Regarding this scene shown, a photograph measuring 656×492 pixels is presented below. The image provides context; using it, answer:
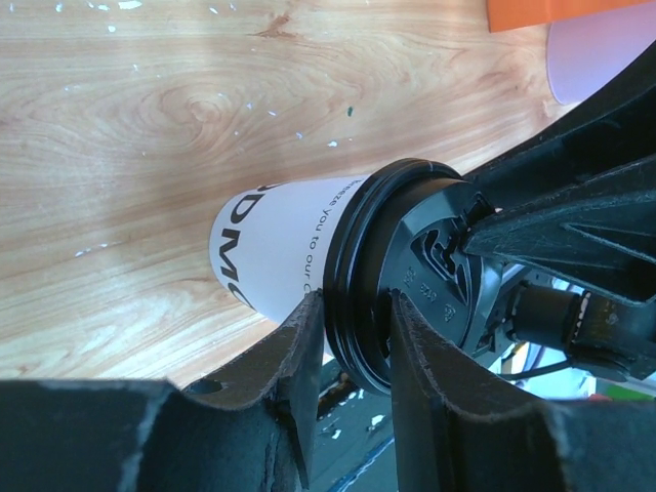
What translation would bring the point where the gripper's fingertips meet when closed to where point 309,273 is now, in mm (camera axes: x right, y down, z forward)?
(-16, -9, 5)

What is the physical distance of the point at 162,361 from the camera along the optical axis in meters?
0.219

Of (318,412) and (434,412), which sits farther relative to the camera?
(318,412)

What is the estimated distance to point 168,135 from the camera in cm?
20.6

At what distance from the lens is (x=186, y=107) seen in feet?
0.687

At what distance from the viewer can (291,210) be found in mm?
178

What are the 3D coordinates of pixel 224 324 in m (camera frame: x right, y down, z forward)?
(-0.054, 0.042, 0.239)

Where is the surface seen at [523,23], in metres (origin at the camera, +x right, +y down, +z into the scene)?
(0.162, -0.185, 0.356)

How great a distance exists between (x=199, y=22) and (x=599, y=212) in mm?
189

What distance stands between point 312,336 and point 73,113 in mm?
141

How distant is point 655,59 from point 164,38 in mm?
197

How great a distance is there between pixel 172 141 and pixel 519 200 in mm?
156

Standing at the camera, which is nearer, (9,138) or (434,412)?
(434,412)

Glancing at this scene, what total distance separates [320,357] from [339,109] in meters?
0.187

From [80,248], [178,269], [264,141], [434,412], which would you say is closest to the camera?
[434,412]

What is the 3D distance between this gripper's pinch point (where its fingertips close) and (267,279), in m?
0.046

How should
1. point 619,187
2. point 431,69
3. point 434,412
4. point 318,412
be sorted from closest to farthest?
1. point 434,412
2. point 619,187
3. point 318,412
4. point 431,69

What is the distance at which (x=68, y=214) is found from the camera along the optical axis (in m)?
0.184

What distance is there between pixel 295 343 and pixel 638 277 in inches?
5.89

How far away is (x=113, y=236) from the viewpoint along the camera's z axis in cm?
19.6

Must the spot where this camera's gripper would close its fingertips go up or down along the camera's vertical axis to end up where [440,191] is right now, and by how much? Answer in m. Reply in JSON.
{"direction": "up", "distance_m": 0.037}

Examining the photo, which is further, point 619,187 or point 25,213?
point 25,213

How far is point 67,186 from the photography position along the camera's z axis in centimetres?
18.2

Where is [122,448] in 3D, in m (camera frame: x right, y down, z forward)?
(-0.014, 0.014, 0.032)

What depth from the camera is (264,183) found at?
244mm

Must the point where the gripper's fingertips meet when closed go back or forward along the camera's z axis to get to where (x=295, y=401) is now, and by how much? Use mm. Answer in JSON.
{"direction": "back", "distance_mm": 72}

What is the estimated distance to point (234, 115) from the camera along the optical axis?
227 millimetres
